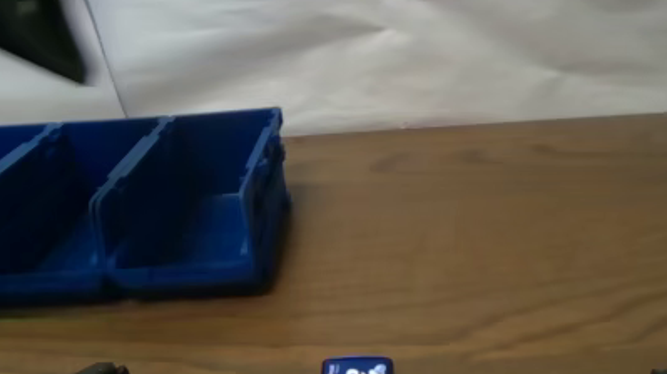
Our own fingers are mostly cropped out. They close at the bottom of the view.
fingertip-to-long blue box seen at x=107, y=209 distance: 30.9 centimeters
